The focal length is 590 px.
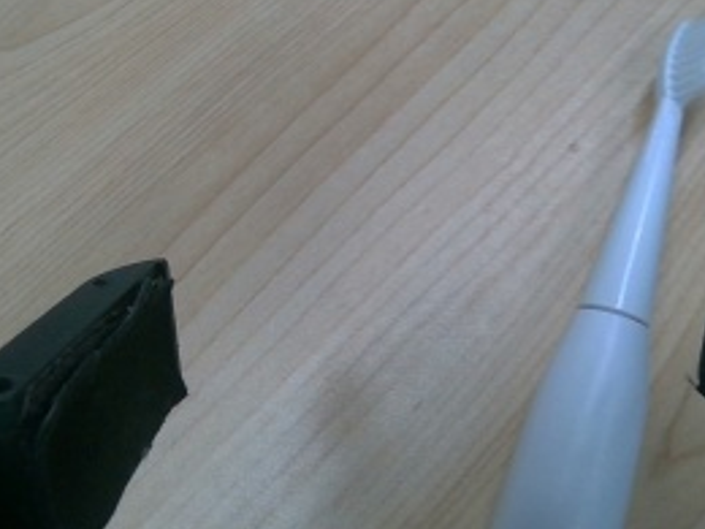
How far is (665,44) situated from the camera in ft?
0.523

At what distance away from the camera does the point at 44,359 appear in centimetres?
6.6

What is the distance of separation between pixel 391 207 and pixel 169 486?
0.092m

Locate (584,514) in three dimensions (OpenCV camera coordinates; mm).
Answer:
(48, 51, 120)

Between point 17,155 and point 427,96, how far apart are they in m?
0.132

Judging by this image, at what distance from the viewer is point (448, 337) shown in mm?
149

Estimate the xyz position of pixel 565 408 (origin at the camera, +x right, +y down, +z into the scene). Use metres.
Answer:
(0.047, 0.031, 0.127)

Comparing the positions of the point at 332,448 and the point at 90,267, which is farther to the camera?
the point at 90,267

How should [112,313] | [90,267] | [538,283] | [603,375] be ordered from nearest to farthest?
[112,313], [603,375], [538,283], [90,267]

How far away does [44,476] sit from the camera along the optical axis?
6.3 centimetres

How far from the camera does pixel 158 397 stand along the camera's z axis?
0.090 meters

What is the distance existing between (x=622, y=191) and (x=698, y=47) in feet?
0.152

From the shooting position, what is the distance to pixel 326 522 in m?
0.142

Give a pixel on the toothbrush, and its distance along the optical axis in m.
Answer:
[614,343], 0.130 m

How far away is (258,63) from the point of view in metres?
0.184

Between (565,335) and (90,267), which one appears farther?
(90,267)

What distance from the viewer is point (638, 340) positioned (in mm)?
132

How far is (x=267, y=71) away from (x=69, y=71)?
0.229ft
